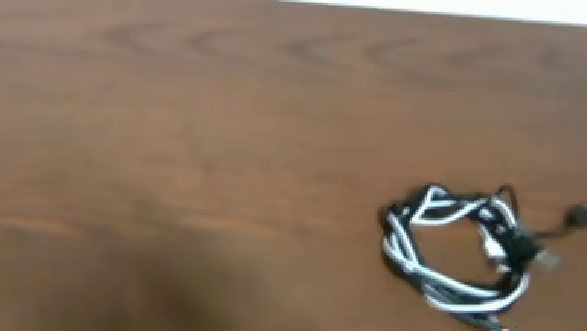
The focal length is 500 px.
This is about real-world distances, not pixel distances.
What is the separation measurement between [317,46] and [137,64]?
0.678 ft

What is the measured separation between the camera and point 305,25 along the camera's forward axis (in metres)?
0.60

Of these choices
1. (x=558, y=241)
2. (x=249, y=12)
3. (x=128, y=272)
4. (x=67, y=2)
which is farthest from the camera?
(x=249, y=12)

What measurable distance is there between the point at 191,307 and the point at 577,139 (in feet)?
1.50

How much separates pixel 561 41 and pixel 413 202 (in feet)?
1.36

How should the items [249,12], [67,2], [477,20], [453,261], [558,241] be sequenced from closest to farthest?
[453,261] < [558,241] < [67,2] < [249,12] < [477,20]

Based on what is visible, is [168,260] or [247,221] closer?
[168,260]

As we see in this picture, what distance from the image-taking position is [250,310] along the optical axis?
34.9 cm

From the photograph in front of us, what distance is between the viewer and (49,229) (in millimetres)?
349

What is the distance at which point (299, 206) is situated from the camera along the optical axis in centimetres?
42.0

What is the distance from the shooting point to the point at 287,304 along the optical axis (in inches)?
14.14

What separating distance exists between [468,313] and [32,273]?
0.32m

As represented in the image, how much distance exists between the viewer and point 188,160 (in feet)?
1.39

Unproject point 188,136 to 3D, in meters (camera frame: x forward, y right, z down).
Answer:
(0.443, -0.096, -0.026)

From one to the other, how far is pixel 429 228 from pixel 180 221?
21.2cm

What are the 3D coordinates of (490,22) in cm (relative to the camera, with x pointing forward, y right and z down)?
(70.1, 25.8, -19.0)

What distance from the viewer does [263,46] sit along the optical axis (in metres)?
0.56

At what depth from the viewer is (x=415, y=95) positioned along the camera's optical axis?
0.56 m

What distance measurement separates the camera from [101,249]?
0.35 metres

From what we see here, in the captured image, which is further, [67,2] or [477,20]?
[477,20]

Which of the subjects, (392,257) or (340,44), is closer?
(392,257)

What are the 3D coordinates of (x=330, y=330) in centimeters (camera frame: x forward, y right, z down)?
(35.4, 2.5, 11.8)

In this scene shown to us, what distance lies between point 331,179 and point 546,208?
20.7cm
